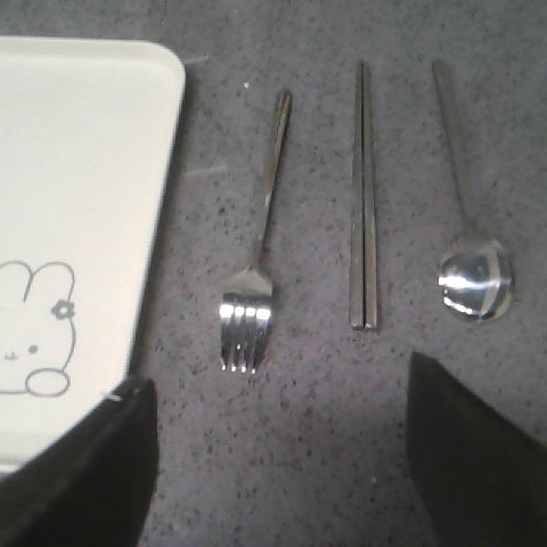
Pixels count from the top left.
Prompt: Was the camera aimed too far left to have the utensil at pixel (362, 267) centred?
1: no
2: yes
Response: 2

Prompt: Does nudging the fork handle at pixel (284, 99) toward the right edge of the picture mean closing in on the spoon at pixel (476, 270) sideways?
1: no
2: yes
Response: 2

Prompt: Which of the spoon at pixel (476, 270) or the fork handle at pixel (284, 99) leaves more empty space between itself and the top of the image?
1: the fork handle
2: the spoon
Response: 2

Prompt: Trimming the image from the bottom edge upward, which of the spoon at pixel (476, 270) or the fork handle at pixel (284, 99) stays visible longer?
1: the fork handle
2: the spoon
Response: 1

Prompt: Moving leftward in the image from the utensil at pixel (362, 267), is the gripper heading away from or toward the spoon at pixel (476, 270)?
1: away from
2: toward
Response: 1

